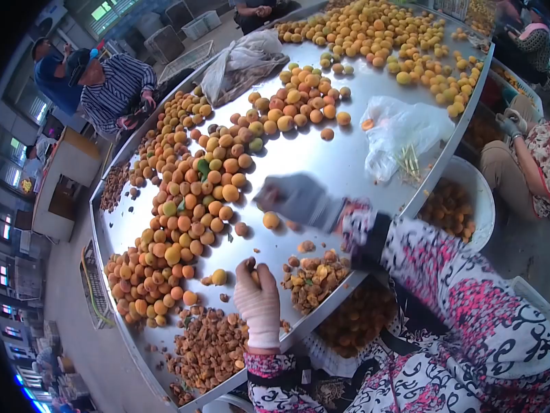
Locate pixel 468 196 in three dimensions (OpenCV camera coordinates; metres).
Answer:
(0.617, -0.039, 0.465)

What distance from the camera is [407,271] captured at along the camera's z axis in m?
0.229

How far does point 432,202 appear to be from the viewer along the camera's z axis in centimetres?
54.5

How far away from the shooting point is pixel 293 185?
0.924 feet

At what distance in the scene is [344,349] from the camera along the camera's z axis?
63.1 centimetres

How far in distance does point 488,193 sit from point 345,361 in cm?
76.4

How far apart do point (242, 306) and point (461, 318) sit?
12.61 inches

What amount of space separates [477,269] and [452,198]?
50.7cm

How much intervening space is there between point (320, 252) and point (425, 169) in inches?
12.98

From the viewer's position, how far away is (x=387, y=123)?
0.433m

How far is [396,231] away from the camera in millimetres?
244

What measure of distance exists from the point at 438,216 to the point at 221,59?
1.000 meters

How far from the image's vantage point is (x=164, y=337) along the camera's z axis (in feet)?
1.607

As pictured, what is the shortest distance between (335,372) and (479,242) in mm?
585

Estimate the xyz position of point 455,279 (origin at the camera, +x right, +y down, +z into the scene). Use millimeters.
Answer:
(219, 90, 175)

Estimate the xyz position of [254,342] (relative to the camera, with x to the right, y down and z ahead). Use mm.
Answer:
(-38, 222, 293)

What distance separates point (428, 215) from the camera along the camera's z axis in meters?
0.547

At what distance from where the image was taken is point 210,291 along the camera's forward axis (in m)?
0.493
